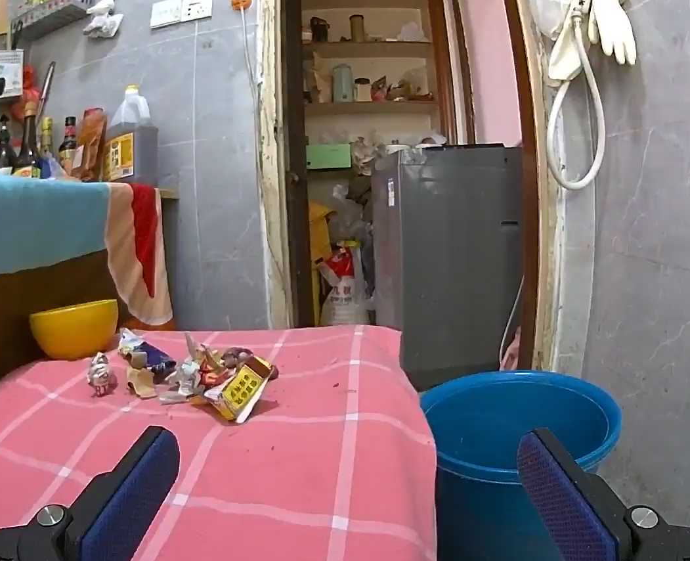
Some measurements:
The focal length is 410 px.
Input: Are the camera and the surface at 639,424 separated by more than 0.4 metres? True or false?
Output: True
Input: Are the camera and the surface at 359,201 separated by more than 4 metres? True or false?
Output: False
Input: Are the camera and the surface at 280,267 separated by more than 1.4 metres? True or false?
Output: False
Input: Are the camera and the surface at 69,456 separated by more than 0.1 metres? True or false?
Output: True
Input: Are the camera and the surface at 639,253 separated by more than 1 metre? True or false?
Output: False
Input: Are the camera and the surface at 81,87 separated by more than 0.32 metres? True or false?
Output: True
